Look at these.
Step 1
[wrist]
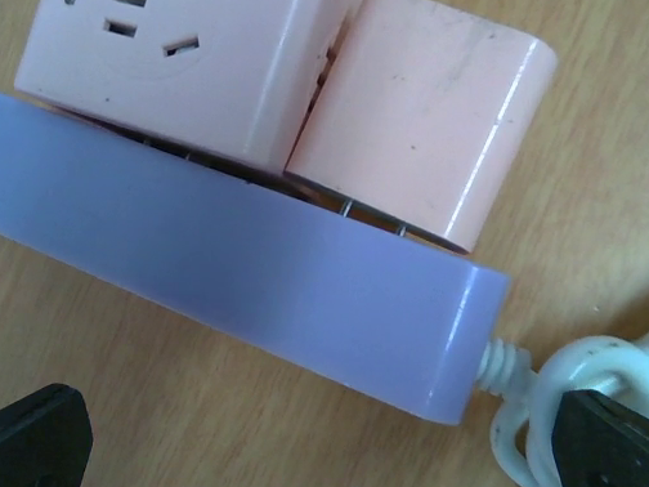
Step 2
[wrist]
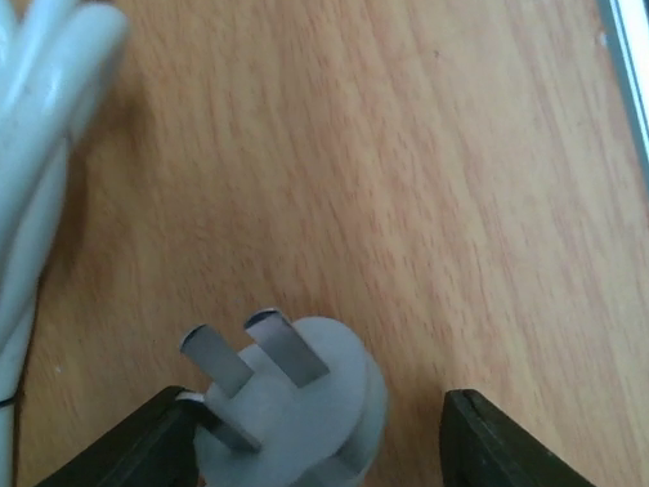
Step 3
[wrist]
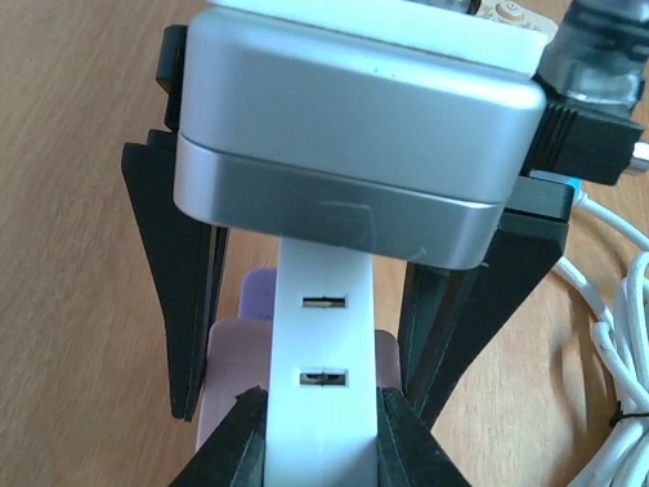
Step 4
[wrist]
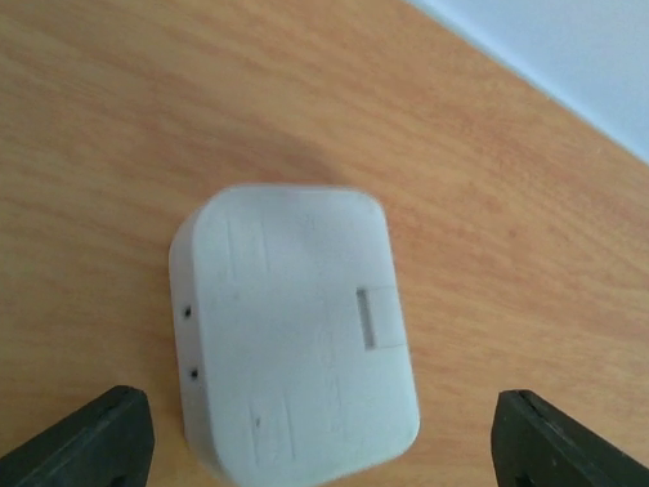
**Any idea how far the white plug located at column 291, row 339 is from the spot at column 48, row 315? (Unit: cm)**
4.9 centimetres

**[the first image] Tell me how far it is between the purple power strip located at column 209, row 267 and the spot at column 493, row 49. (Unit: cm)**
7.0 centimetres

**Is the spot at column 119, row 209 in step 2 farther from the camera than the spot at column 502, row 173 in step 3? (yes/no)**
Yes

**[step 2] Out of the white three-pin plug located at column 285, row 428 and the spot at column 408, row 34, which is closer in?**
The white three-pin plug located at column 285, row 428

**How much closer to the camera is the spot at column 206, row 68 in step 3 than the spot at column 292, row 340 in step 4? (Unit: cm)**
3.2 centimetres

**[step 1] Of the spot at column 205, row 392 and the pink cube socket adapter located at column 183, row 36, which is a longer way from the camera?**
The spot at column 205, row 392

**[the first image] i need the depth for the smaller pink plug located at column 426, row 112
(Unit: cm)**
9.7 centimetres

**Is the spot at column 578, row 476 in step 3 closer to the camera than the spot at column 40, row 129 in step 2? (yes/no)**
No

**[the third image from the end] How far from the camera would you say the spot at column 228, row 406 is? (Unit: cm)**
9.0 centimetres

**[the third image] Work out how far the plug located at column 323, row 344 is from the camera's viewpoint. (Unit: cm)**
8.2 centimetres

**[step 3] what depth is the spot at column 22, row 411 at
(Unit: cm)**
21.0 centimetres

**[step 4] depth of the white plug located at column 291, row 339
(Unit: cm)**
10.8 centimetres

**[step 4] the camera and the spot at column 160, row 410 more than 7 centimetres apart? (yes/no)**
Yes

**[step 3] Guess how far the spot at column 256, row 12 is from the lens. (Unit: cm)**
7.7 centimetres

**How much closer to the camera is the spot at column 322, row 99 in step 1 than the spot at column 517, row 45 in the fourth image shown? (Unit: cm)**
12.4 centimetres

